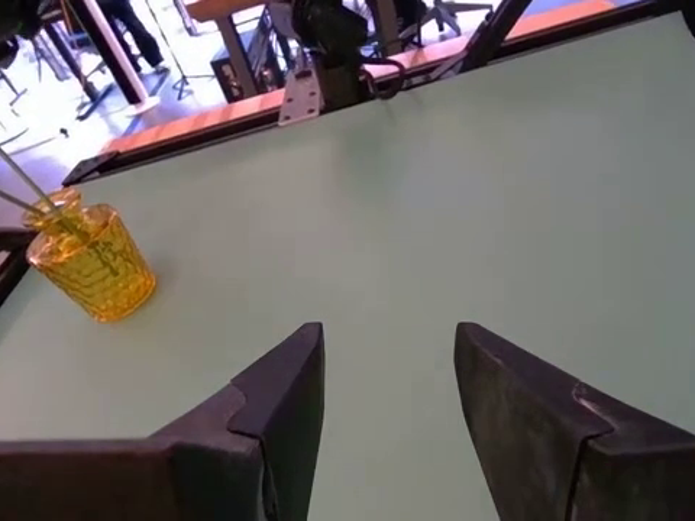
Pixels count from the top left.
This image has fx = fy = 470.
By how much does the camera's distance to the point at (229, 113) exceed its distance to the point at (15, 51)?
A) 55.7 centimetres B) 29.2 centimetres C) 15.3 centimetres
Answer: B
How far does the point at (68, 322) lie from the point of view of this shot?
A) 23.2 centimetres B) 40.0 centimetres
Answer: B
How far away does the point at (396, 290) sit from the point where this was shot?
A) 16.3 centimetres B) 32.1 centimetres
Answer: B
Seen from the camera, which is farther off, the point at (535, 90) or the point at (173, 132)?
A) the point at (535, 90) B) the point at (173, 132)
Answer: B
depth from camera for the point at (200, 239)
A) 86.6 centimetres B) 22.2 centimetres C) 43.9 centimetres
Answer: C
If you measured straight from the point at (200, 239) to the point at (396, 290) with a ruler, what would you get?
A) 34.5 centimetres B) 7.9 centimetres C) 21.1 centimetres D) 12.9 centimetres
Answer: C
